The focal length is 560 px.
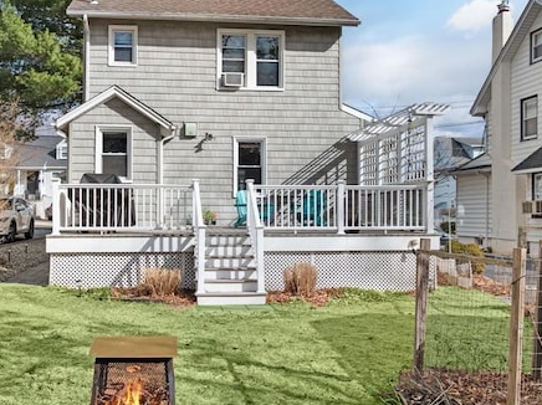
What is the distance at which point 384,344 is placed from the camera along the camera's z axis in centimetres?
666

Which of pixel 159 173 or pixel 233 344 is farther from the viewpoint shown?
pixel 159 173

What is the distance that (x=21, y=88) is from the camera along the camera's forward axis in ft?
64.7

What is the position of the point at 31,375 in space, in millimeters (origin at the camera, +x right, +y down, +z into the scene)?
(-2136, 1548, 4773)

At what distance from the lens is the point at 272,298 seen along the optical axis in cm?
941

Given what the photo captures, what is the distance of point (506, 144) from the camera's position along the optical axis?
2044cm

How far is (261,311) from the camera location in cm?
848

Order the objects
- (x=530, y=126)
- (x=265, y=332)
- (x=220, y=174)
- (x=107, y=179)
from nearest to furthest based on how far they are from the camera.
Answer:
(x=265, y=332) < (x=107, y=179) < (x=220, y=174) < (x=530, y=126)

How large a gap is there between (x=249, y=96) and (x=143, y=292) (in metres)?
6.08

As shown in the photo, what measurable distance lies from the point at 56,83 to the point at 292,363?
16539 millimetres

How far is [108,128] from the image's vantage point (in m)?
12.2

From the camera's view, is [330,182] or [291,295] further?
[330,182]

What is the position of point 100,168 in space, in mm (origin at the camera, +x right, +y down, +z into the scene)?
(-3799, -762, 12227)

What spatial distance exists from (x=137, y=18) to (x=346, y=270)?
752 centimetres

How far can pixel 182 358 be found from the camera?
5589 mm

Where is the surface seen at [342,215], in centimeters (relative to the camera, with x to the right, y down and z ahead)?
(128, 24, 1033)

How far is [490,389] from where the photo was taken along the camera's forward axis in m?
4.98

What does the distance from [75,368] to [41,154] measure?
37.4 m

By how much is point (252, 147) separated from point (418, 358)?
9190 mm

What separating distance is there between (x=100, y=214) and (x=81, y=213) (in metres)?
0.48

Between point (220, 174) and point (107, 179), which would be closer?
point (107, 179)

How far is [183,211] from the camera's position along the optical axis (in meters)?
12.5

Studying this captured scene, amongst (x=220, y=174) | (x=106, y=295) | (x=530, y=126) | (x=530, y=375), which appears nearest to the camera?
(x=530, y=375)
